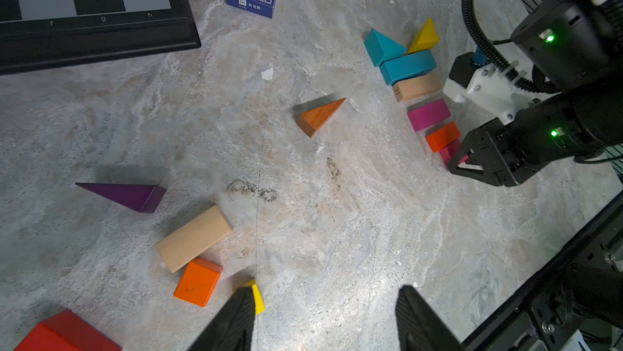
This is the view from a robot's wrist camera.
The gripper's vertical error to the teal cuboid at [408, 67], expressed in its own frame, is 44 mm up.
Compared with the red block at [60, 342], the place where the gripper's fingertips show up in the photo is higher.
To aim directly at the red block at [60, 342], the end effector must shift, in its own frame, down.
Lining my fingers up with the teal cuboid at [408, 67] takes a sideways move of 123 mm right.
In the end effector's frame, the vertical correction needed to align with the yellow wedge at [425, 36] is 83 mm up.
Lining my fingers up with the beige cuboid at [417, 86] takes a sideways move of 138 mm right.
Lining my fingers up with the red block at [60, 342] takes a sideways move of 202 mm left.
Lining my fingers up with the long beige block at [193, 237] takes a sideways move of 120 mm left.
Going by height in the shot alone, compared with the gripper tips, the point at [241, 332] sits lower.
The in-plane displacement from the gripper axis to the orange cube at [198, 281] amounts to 112 mm left and 99 mm down.
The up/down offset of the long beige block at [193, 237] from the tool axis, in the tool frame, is 70 mm down.
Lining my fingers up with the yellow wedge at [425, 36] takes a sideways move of 151 mm right.
